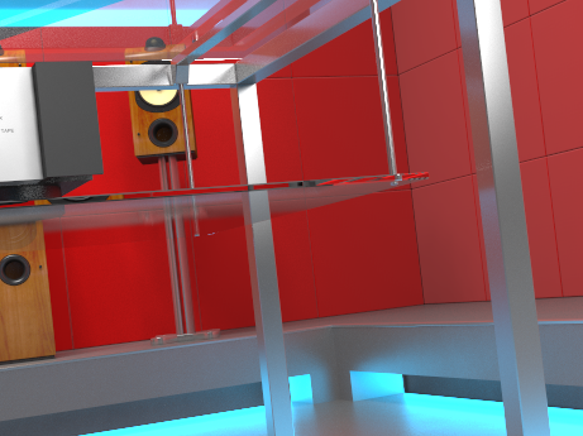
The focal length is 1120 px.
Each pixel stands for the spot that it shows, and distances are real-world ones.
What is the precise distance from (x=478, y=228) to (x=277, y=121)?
3.08 ft

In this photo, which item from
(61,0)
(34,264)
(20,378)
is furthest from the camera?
(34,264)

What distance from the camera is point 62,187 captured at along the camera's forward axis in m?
0.83

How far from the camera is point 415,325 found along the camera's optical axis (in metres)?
3.22

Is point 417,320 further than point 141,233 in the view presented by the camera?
Yes

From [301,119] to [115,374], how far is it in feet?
5.23

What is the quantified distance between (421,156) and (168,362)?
1.66 meters

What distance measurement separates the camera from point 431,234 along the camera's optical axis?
4689 mm

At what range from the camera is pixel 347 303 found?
4.66 m

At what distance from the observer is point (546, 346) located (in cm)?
263

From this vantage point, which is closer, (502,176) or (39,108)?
(39,108)

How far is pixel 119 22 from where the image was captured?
1.13 metres

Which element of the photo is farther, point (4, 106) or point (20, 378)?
point (20, 378)

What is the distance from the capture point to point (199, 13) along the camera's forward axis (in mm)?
1124

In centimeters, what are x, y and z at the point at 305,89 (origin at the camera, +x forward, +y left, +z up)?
(468, -6, 54)

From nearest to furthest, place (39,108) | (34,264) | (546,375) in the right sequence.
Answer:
(39,108) < (546,375) < (34,264)

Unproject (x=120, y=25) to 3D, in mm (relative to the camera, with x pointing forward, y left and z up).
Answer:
(1145, 171, 193)

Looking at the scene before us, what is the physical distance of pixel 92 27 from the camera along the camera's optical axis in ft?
3.74

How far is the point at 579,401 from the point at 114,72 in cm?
194

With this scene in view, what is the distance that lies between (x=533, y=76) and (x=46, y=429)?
2.03 metres

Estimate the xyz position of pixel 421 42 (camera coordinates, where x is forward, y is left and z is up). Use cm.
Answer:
(464, -54, 73)

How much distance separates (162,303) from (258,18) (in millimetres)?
3266

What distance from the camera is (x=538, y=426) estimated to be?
84 centimetres
